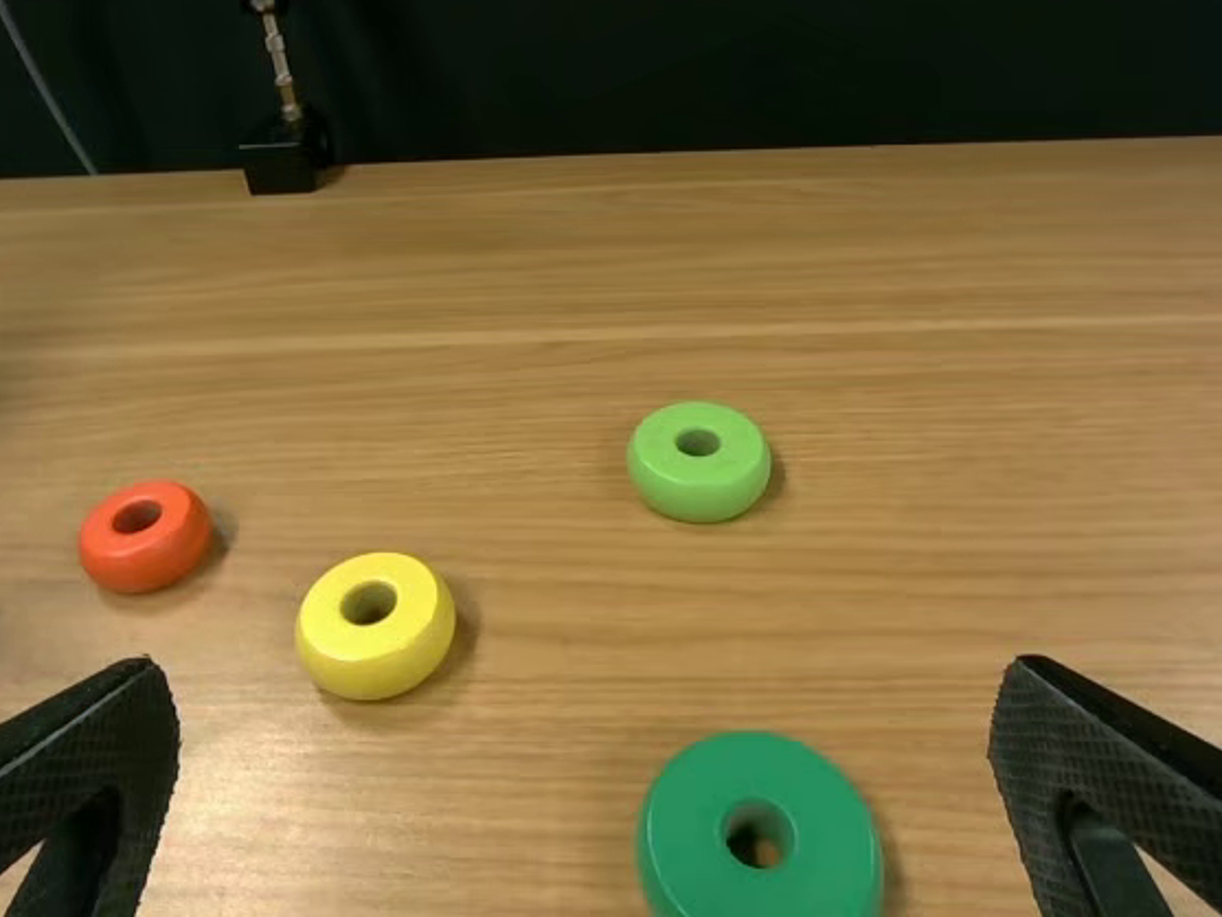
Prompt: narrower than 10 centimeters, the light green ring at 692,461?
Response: yes

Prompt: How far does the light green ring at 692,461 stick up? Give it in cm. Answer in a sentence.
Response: As it sits, the light green ring at 692,461 is 2.1 centimeters tall.

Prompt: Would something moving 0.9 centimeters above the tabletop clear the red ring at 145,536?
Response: no

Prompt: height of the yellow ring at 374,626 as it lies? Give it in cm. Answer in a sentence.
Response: As it sits, the yellow ring at 374,626 is 2.1 centimeters tall.

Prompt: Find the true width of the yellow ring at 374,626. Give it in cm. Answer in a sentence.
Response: The yellow ring at 374,626 measures 4.7 centimeters across.

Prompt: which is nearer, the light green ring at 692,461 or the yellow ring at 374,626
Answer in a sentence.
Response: Of the two, the light green ring at 692,461 and the yellow ring at 374,626, the one nearest the camera is the yellow ring.

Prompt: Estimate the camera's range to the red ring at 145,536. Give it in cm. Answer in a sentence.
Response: The distance from the camera to the red ring at 145,536 is 29.2 centimeters.

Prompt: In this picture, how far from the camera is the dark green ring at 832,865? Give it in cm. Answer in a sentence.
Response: The dark green ring at 832,865 sits 19.3 centimeters from the camera.

